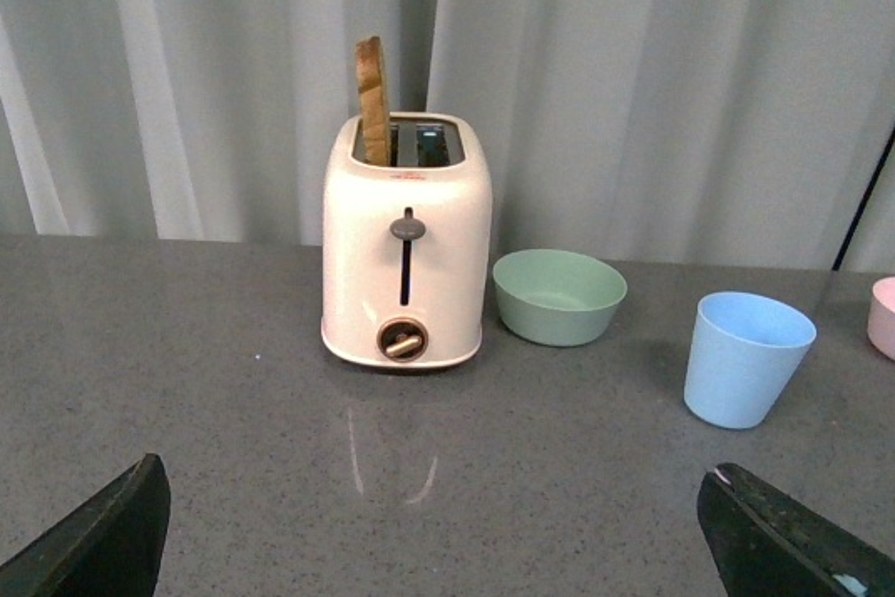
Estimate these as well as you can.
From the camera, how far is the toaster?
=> 45.9 centimetres.
